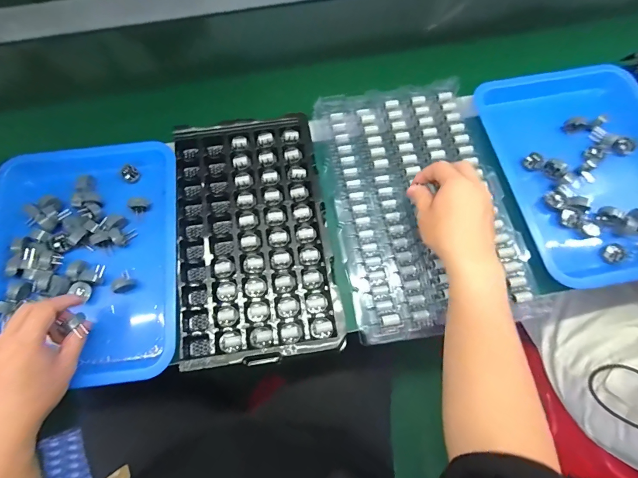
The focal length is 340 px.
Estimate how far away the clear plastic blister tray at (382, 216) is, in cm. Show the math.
Edge pixels: (383, 91), (438, 334)
Actual span ≈ 35.1 cm
Apparent span = √((438 - 383)² + (334 - 91)²) = 249 px
Distance from the camera = focal length × actual span / apparent span = 340 × 35.1 / 249 = 47.9 cm
